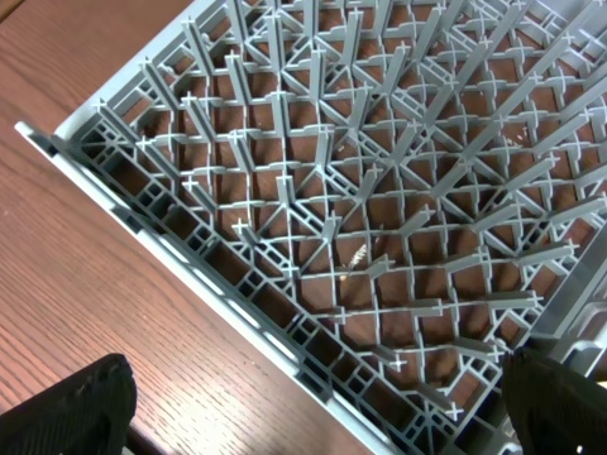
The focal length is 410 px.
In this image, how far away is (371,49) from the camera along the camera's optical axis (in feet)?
1.451

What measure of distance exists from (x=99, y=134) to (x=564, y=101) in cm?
49.1

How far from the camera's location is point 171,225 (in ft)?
1.323

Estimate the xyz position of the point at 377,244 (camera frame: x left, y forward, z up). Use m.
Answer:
(-0.072, 0.400, -0.017)

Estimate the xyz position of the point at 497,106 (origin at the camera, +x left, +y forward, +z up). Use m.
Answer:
(-0.206, 0.429, 0.128)

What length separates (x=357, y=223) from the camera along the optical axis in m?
0.403

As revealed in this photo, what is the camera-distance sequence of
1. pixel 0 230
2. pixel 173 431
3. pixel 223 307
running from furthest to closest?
pixel 0 230, pixel 173 431, pixel 223 307

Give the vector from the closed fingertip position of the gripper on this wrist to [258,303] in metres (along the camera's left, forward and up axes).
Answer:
(0.043, 0.293, -0.038)

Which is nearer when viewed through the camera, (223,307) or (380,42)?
(223,307)

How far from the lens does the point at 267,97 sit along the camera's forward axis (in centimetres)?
42.6

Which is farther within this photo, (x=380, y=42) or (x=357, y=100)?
(x=380, y=42)

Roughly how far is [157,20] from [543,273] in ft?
1.624

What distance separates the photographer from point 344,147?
1.376 ft

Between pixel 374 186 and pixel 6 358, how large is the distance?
1.279 feet

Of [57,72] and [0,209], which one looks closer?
[0,209]

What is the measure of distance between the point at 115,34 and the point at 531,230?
49.6 centimetres

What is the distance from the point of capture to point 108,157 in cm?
41.8

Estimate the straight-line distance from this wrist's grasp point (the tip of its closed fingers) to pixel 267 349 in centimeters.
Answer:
20.9

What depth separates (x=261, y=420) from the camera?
0.379 metres

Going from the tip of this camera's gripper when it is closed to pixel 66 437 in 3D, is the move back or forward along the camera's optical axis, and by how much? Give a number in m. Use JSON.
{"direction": "back", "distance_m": 0.021}

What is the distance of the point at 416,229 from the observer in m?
0.389

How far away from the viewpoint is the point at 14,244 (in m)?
0.416

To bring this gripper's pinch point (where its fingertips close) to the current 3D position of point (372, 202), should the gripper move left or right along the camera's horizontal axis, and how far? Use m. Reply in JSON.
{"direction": "right", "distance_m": 0.067}

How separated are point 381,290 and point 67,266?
0.310 metres

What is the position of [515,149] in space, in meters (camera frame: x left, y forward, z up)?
(-0.218, 0.415, 0.080)

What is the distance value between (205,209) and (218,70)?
0.151m

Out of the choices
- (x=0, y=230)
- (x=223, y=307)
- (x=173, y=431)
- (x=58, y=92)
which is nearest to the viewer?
(x=223, y=307)
